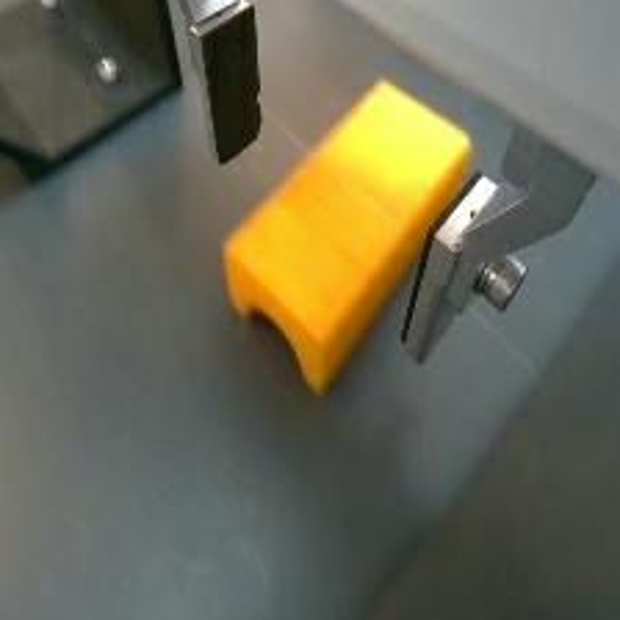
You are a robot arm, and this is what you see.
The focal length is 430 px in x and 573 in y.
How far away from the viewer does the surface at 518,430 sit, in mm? roughly 145 millimetres
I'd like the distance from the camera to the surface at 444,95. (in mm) roughly 242 millimetres
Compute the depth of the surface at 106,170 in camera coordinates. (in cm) roughly 21.1 centimetres
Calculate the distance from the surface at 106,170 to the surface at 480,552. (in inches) roughly 8.0 inches
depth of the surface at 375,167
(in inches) roughly 6.8 inches
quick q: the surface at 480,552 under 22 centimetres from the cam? yes
